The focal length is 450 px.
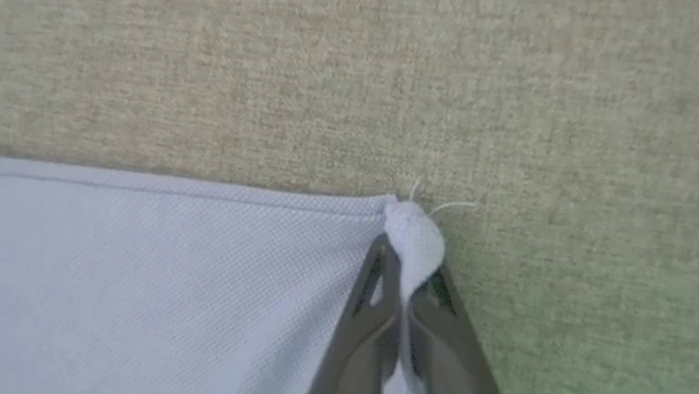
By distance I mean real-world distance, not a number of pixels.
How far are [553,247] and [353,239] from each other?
4.1 centimetres

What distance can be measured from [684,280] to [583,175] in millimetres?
29

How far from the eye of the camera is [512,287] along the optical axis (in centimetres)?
9.0

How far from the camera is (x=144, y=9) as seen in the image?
0.369 ft

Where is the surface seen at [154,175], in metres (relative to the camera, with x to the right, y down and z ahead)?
(-0.044, -0.005, 0.109)

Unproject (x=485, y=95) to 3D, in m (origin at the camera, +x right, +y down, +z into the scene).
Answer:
(0.029, -0.021, 0.091)

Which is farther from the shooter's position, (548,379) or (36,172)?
(36,172)

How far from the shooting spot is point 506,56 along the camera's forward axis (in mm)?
90

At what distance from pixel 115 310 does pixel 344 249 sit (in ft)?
0.18

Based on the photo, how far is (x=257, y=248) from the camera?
0.10 m

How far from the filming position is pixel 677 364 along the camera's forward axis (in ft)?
0.27

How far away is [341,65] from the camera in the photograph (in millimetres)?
99

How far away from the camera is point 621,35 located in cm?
8.5

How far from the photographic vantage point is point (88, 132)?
0.12 m

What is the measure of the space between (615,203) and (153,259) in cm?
10.1

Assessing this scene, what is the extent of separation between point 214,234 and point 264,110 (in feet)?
0.10

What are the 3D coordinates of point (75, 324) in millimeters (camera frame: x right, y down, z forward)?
(-63, 30, 112)

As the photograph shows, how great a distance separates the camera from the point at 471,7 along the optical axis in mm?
93

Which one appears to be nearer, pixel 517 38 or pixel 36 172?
pixel 517 38

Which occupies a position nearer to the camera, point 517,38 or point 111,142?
point 517,38
